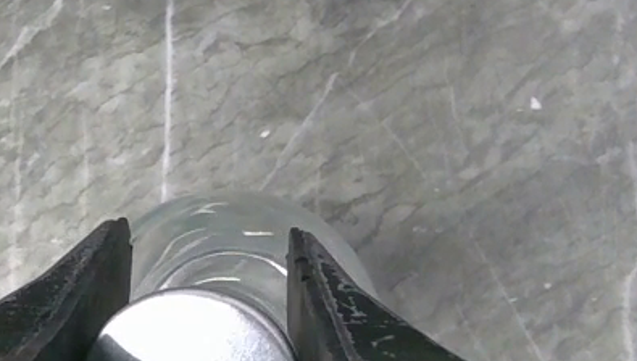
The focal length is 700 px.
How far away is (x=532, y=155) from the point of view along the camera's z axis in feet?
1.160

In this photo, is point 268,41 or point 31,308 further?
point 268,41

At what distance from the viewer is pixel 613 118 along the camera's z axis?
1.178 feet

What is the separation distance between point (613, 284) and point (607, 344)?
1.10 inches

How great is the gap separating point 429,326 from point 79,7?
0.779 ft

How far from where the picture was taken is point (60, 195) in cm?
33.4

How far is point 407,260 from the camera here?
1.119ft

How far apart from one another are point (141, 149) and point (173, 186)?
0.082 ft

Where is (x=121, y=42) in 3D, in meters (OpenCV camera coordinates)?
(-0.101, -0.071, 0.348)

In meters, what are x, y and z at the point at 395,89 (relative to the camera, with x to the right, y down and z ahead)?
(0.038, -0.046, 0.354)

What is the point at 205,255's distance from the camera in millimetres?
174

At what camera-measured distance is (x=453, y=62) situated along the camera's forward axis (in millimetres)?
358

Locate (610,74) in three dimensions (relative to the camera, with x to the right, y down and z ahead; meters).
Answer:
(0.144, -0.053, 0.362)

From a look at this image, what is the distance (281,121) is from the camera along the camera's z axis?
347 millimetres

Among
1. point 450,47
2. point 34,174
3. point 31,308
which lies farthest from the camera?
point 450,47

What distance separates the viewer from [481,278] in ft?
1.124

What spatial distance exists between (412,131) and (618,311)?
0.419 feet

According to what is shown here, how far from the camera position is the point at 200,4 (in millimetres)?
354

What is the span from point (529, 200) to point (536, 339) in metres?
0.065

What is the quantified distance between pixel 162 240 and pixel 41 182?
0.178 metres

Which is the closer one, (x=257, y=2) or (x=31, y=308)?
(x=31, y=308)

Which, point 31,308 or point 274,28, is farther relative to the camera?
point 274,28

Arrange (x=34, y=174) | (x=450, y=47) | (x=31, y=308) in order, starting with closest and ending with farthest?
(x=31, y=308) < (x=34, y=174) < (x=450, y=47)
